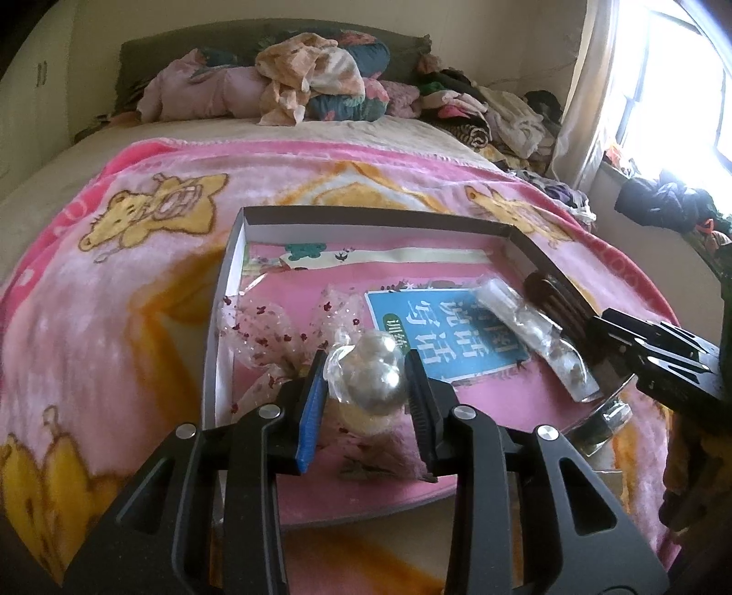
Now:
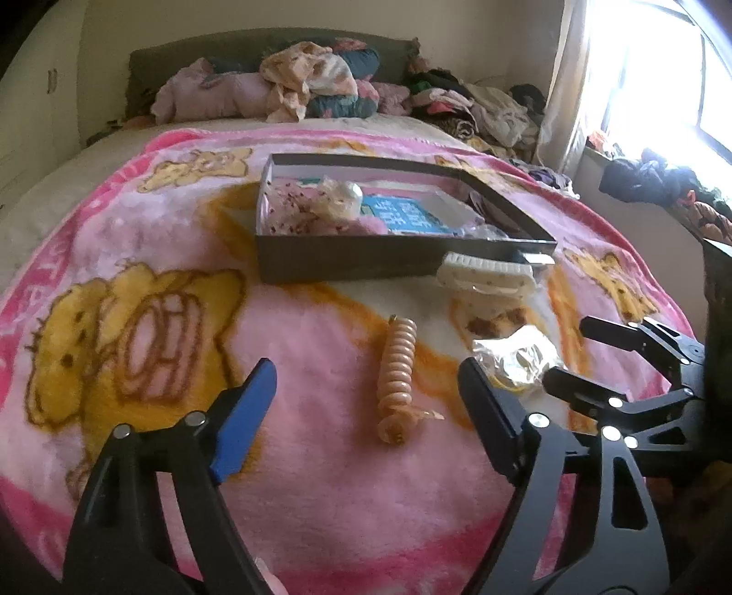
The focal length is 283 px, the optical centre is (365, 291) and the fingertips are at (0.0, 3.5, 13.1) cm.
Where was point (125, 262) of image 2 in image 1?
[53, 417]
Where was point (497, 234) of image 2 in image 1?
[575, 357]
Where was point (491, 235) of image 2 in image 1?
[564, 358]
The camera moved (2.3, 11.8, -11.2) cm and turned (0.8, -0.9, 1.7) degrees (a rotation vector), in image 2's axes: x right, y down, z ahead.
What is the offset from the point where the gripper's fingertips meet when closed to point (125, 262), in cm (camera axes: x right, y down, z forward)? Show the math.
Match in image 1: (53, 417)
Lens distortion: too large to triangulate
Depth ~ 18.5 cm
Right of the camera ~ -21.7 cm
Down from the camera ~ -2.6 cm
Offset = (right, down, depth) - fingertips = (-21.7, -2.6, 18.5) - (0.0, 3.5, 13.1) = (-21.7, -6.1, 5.4) cm
Would the fingertips close on that exact spot? no
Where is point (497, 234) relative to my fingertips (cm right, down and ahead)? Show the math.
Match in image 1: (575, 357)
Lens distortion: too large to triangulate
Depth ~ 28.9 cm
Right of the camera ~ 14.9 cm
Down from the camera ~ -6.4 cm
Offset = (right, down, depth) - fingertips = (14.9, -6.4, 28.9) - (0.0, 3.5, 13.1) = (14.9, -9.9, 15.8) cm
Would the fingertips close on that exact spot? no
